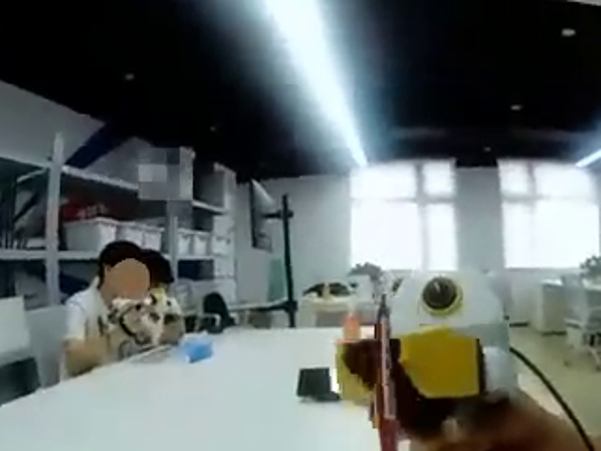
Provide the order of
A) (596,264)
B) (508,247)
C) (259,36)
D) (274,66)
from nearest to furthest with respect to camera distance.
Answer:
(259,36) < (274,66) < (596,264) < (508,247)

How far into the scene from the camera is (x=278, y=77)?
325.5 centimetres

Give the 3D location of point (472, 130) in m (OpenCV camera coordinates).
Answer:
(1.891, -1.159, 4.154)

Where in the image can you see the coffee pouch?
(392, 440)

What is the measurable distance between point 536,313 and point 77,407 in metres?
4.80

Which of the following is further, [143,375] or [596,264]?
[596,264]

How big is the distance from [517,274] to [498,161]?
1.50m

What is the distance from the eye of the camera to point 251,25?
8.111 feet

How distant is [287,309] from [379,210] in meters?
2.91

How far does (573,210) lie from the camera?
425.4 cm

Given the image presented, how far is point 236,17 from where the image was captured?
7.798 ft

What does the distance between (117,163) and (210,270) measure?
63.93 inches

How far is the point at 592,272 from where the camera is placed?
366.7 cm

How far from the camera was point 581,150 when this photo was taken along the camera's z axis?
4087mm

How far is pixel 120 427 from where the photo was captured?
27.52 inches

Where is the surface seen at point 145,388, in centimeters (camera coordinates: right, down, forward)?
(-46.3, 42.2, 99.3)

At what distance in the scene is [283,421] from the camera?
0.71 meters

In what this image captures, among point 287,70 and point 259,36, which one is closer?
point 259,36
